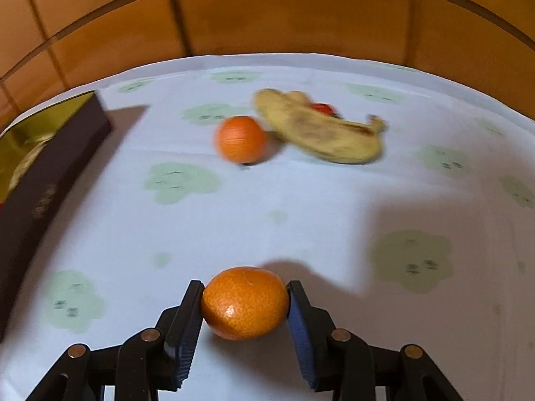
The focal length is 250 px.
> gripper aperture needed for the small orange at column 244, row 301? Report lengths in millimetres. A rough figure will do. Just the number.
38
> Estimate the camera's range to the small orange at column 244, row 301. Report lengths in millimetres. A rough figure will do. Just the number.
101
